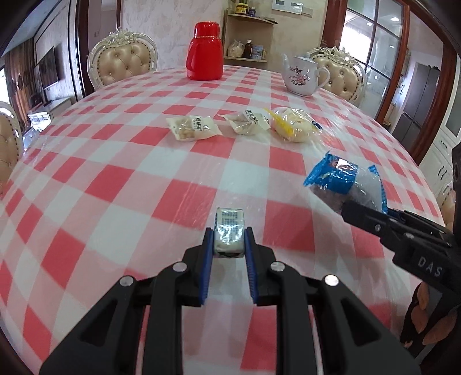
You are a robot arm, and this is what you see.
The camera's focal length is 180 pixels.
Centring the white flowered teapot at (302, 76) horizontally in the photo means moving it to the left.
the depth move for the small white wrapped block at (229, 232) to reach the red thermos jug at (205, 52), relative to the camera, is farther
For the white flowered teapot at (302, 76) to get to the red thermos jug at (205, 52), it must be dragged across the image to the left.
Horizontally in the image, the white flowered teapot at (302, 76) is, relative to the small white wrapped block at (229, 232), to the right.
the white flowered teapot at (302, 76) is the destination; in depth from the camera, the small white wrapped block at (229, 232) goes farther
Considering only the image's vertical axis, the way the red thermos jug at (205, 52) lies from the small white wrapped block at (229, 232) is up.
In image terms, the vertical direction the small white wrapped block at (229, 232) must move to reach the white flowered teapot at (302, 76) is up.
